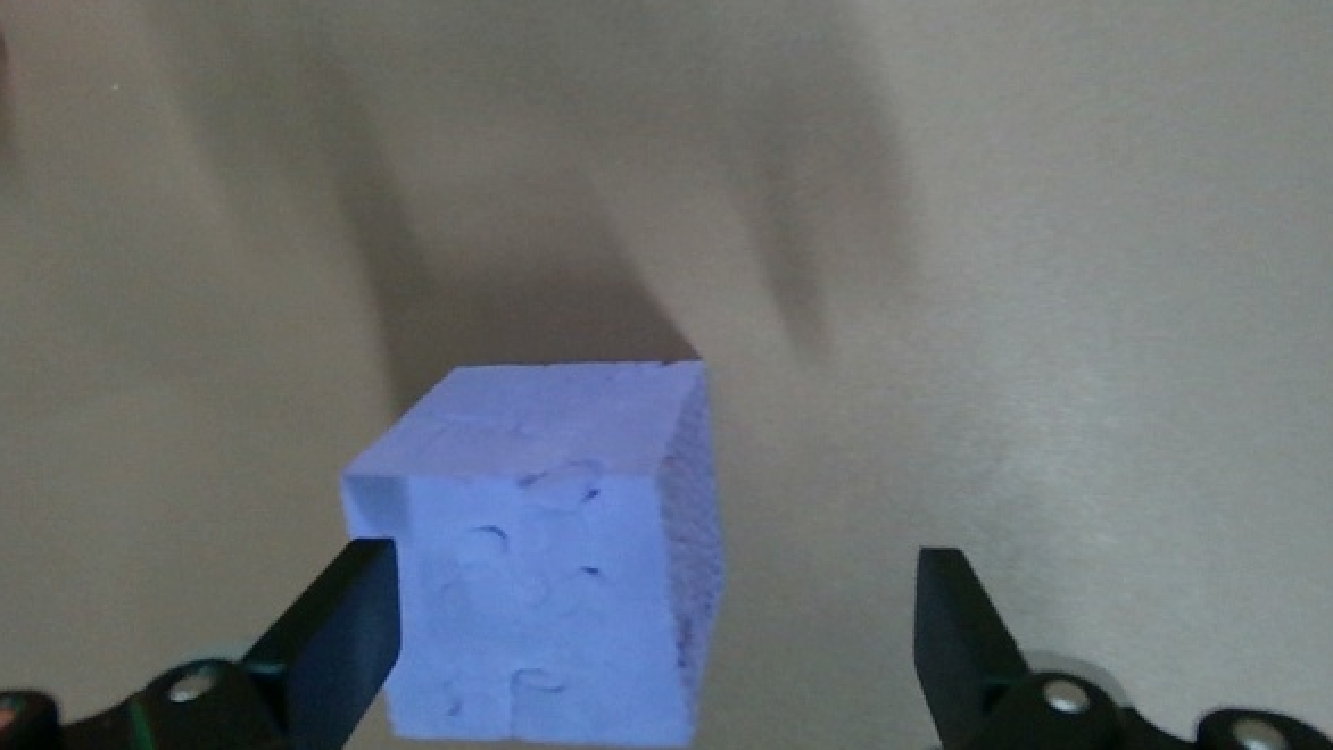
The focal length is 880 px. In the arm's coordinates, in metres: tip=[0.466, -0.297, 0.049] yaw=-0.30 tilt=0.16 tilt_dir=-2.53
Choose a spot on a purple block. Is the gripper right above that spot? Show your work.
Purple block: at (551, 553)
Going straight down, the gripper lands at: (659, 592)
Gap right in the picture ≈ -0.019 m
Gap up in the picture ≈ 0.009 m
Picture right, in the arm's axes = (cos(yaw), sin(yaw)) = (cos(-0.30), sin(-0.30)) = (0.955, -0.296)
Picture up, in the arm's axes = (-sin(yaw), cos(yaw)) = (0.296, 0.955)
Move = gap right * picture right + gap up * picture up = -0.019 * (0.955, -0.296) + 0.009 * (0.296, 0.955) = (-0.015, 0.014) m
Target = tip + move = (0.466, -0.297) + (-0.015, 0.014) = (0.451, -0.283) m
Length of the move = sqrt((-0.015)^2 + 0.014^2) = 0.021 m
Lined up (within 0.02 m)? 0.021 >= 0.02, so no
